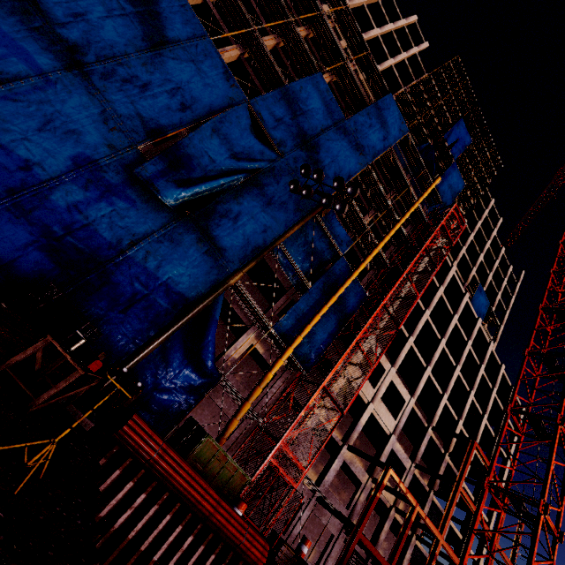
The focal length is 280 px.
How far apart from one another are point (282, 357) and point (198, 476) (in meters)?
8.44

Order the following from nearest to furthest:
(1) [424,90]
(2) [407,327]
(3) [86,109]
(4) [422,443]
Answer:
(3) [86,109]
(4) [422,443]
(2) [407,327]
(1) [424,90]

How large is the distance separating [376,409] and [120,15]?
101 feet

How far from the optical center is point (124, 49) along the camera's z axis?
14320 mm

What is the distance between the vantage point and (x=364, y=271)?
25719 millimetres

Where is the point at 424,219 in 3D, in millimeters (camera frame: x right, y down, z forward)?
(14067, -6267, 28047)

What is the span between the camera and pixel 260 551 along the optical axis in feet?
30.7

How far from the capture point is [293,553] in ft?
47.0

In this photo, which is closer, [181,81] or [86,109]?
[86,109]

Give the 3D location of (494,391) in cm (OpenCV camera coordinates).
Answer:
(2633, 1352, 3503)

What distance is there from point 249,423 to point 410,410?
17991mm

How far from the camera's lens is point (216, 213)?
16.0m

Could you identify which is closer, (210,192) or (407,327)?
(210,192)

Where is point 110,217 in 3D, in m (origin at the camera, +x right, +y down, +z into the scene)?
(-8.03, -3.03, 13.21)

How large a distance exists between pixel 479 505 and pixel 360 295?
44.1ft

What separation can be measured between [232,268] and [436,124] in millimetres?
39898

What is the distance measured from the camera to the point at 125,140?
13914 millimetres

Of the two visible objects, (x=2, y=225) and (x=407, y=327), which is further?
(x=407, y=327)

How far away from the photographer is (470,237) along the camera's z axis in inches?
1751

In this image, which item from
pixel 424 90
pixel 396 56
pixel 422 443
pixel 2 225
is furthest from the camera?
pixel 424 90

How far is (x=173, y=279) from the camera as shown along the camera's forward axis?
14406mm

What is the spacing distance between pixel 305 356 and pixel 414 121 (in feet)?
118

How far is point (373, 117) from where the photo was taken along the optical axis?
24.9 meters
